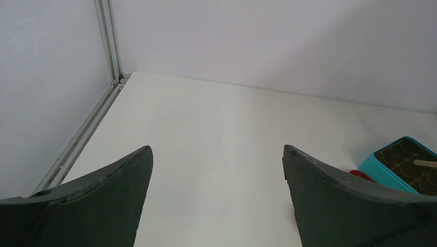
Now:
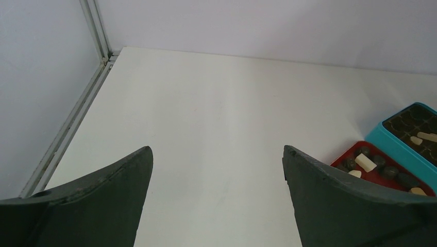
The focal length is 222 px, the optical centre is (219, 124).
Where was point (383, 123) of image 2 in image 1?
[374, 154]
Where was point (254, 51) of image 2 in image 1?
[255, 82]
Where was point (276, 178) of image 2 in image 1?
[273, 201]
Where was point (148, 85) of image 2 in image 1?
[155, 107]
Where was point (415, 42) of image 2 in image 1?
[402, 81]
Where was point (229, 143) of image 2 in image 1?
[229, 165]
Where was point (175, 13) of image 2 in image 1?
[185, 44]
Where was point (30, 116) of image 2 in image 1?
[44, 129]
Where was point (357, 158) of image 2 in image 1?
hidden
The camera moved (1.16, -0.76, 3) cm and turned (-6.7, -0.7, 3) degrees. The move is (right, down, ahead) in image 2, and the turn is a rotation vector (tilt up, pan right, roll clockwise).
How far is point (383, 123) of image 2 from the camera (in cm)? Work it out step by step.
Same point in image 1: (374, 154)
Lens distortion: small
With the camera's turn undone = (374, 154) rotated by (6.7, 0.7, -3) degrees = (378, 120)
Disparity in x = 378 − 383 = -5 px, too small to triangulate
Estimated depth ≈ 48.5 cm
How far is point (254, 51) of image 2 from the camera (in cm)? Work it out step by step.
Same point in image 1: (255, 82)
Lens distortion: small
With the camera's turn undone = (255, 82) rotated by (6.7, 0.7, -3) degrees = (256, 52)
Disparity in x = 256 − 254 = 2 px, too small to triangulate
Estimated depth ≈ 68.7 cm
